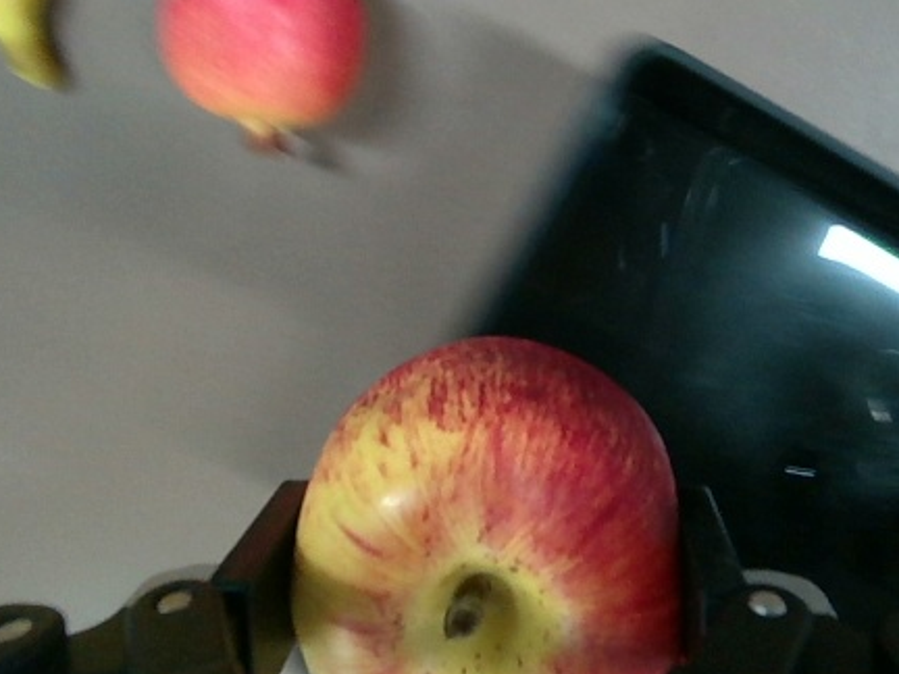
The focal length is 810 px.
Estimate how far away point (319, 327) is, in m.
0.392
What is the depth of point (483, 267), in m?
0.381
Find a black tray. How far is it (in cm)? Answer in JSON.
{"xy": [870, 354], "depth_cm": 37.0}
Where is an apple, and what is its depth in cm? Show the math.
Pixel: (490, 541)
Opposite edges: (296, 533), (677, 533)
Span in the image = 677 − 296 = 381 px
Real span ≈ 6.6 cm
Distance from the camera = focal length × real span ÷ span in the image = 810 × 6.6 ÷ 381 = 14.0 cm
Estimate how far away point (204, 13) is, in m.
0.297
